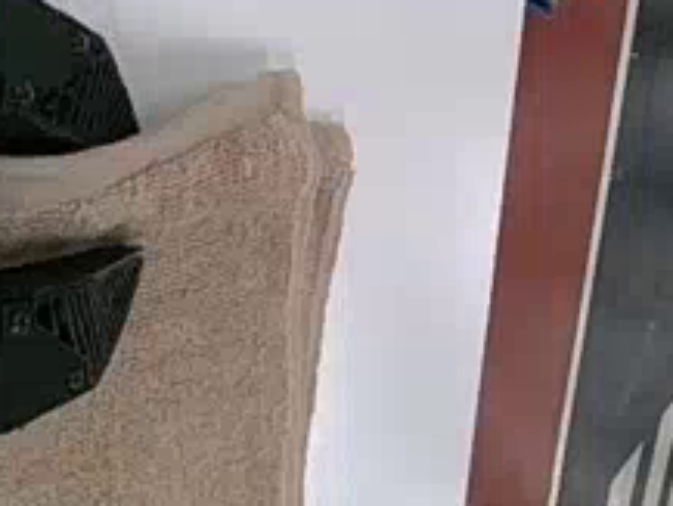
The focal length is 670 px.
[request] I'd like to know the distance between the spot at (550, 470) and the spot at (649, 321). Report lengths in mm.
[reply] 1234 mm.
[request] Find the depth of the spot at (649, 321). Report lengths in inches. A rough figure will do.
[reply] 156 in.
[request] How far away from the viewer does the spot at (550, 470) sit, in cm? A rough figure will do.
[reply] 333 cm.
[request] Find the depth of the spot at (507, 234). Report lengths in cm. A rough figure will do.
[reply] 232 cm.
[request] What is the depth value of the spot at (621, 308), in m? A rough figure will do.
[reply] 3.51 m.
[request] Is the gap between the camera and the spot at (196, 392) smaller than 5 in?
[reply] No.
